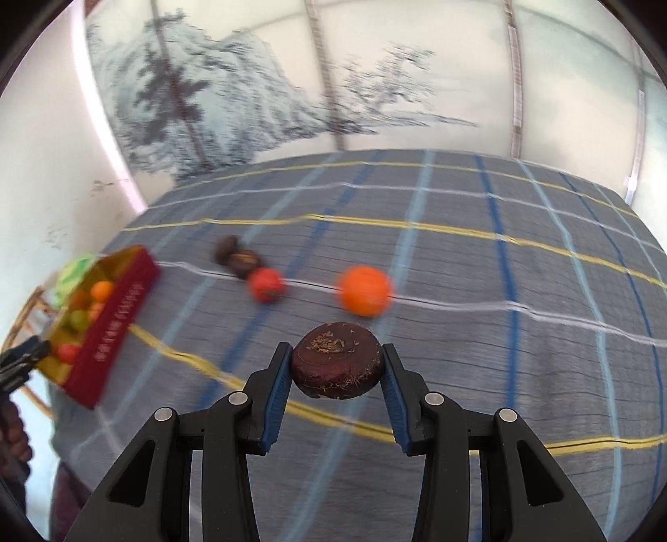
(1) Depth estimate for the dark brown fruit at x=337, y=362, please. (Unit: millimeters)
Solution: The dark brown fruit at x=337, y=362 sits about 100 mm away.
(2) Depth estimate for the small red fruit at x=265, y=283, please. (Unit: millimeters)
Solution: The small red fruit at x=265, y=283 sits about 219 mm away.
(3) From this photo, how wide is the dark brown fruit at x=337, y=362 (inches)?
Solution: It's about 1.5 in across.
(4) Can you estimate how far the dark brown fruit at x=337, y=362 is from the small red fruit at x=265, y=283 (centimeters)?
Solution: roughly 13.7 cm
